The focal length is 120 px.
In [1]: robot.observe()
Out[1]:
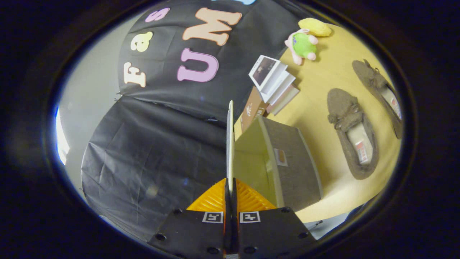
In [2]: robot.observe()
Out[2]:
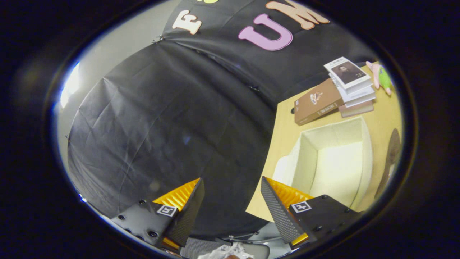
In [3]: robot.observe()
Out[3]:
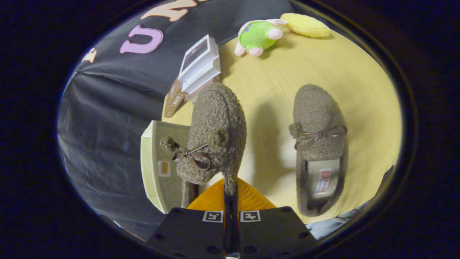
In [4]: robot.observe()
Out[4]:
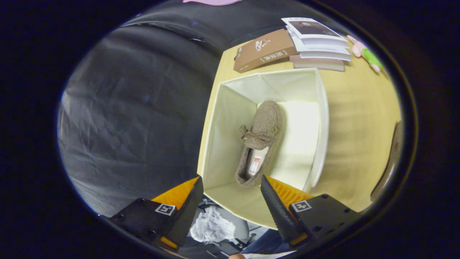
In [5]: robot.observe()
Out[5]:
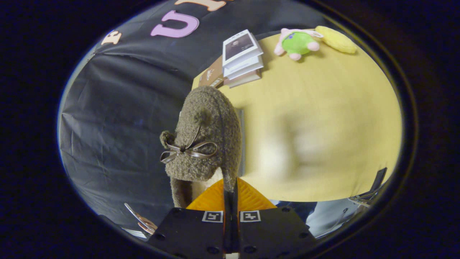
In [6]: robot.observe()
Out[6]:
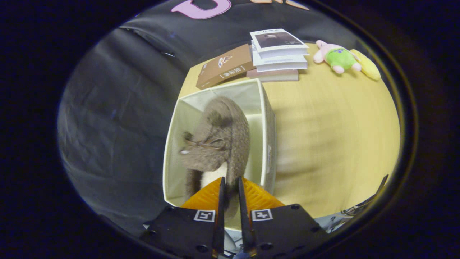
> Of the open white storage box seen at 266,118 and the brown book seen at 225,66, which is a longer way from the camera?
The brown book.
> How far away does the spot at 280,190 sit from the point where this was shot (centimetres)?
26 centimeters.
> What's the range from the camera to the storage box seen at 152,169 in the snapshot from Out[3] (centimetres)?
20 centimeters.
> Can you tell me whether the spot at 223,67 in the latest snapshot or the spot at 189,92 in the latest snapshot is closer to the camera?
The spot at 223,67 in the latest snapshot.
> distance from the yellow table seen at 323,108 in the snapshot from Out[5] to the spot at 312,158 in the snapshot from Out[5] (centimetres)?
16 centimeters.
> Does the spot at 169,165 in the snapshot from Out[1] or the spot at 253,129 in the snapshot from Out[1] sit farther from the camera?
The spot at 169,165 in the snapshot from Out[1].
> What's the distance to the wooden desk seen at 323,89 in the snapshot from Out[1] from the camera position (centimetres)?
26 centimeters.
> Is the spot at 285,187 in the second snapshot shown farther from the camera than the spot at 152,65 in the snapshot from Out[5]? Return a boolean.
False
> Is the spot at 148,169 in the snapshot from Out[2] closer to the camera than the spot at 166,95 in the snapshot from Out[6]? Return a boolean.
True
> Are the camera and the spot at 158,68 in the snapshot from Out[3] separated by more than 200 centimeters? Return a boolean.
False
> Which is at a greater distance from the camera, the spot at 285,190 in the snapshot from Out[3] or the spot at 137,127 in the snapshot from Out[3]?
The spot at 137,127 in the snapshot from Out[3].
